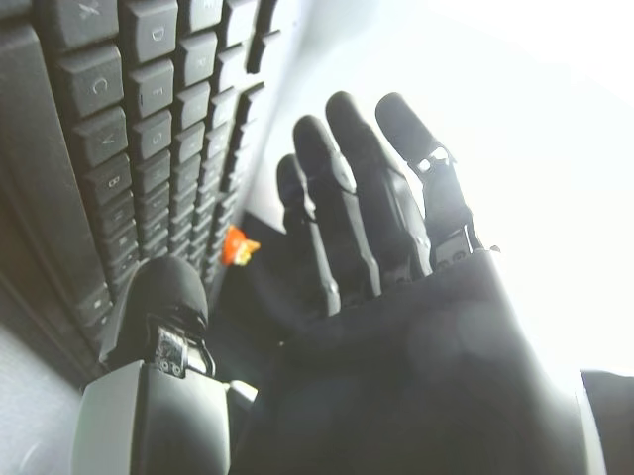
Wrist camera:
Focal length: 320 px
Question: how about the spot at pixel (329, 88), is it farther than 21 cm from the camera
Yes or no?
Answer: yes

